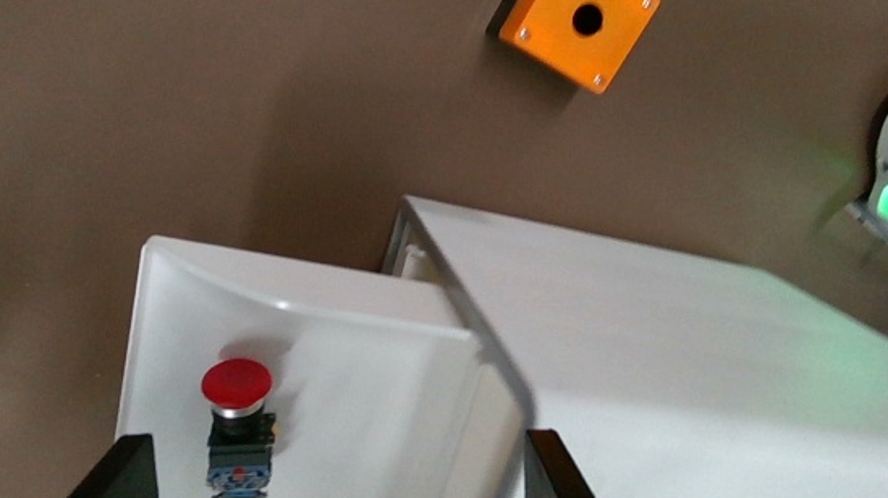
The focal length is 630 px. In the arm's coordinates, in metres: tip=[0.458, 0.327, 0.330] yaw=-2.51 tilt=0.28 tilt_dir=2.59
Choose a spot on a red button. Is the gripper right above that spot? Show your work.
Red button: at (236, 382)
Where the gripper would land: (315, 132)
Gap right in the image ≈ -0.050 m
Gap up in the image ≈ -0.094 m
Image right, in the arm's axes = (cos(yaw), sin(yaw)) = (cos(-2.51), sin(-2.51)) = (-0.807, -0.590)
Image up, in the arm's axes = (-sin(yaw), cos(yaw)) = (0.590, -0.807)
Move = gap right · image right + gap up · image up = -0.050 · (-0.807, -0.590) + (-0.094) · (0.590, -0.807) = (-0.015, 0.105) m
Target = tip + move = (0.458, 0.327) + (-0.015, 0.105) = (0.443, 0.432) m
Length of the move = √((-0.015)² + 0.105²) = 0.106 m
Lined up (within 0.02 m)? 0.106 ≥ 0.02, so no
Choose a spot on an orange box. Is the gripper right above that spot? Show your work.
Orange box: at (581, 13)
Where the gripper would land: (315, 132)
Gap right in the image ≈ 0.183 m
Gap up in the image ≈ 0.088 m
Image right, in the arm's axes = (cos(yaw), sin(yaw)) = (cos(-2.51), sin(-2.51)) = (-0.807, -0.590)
Image up, in the arm's axes = (-sin(yaw), cos(yaw)) = (0.590, -0.807)
Move = gap right · image right + gap up · image up = 0.183 · (-0.807, -0.590) + 0.088 · (0.590, -0.807) = (-0.096, -0.179) m
Target = tip + move = (0.458, 0.327) + (-0.096, -0.179) = (0.362, 0.148) m
Length of the move = √((-0.096)² + (-0.179)²) = 0.203 m
Lined up (within 0.02 m)? 0.203 ≥ 0.02, so no
